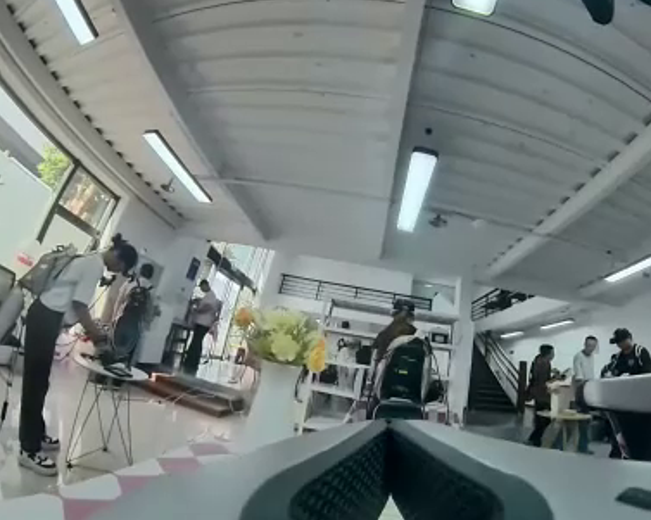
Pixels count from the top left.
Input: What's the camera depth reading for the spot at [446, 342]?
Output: approximately 3.32 metres
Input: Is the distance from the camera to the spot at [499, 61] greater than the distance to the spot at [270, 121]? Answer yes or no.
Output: no
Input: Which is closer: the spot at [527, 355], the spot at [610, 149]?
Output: the spot at [610, 149]
